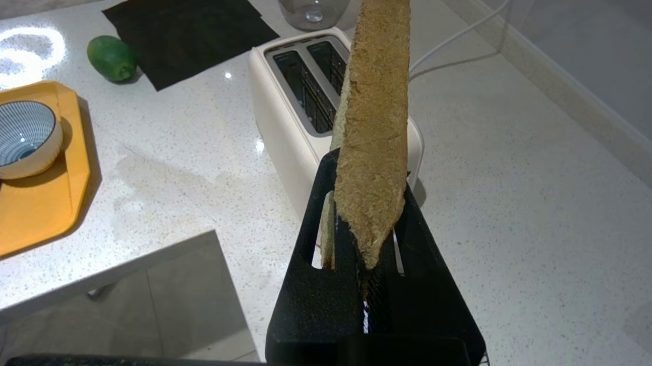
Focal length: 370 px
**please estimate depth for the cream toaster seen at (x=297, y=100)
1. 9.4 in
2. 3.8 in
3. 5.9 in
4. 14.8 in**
4

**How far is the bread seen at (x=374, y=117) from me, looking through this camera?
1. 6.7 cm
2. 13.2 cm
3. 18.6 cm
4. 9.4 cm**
4

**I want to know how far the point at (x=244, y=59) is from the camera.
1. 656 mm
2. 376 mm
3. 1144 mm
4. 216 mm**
1

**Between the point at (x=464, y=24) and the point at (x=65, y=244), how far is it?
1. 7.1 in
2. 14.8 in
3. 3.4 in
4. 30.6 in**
4

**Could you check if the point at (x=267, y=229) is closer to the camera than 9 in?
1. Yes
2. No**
2

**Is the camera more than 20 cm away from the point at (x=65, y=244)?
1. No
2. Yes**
2

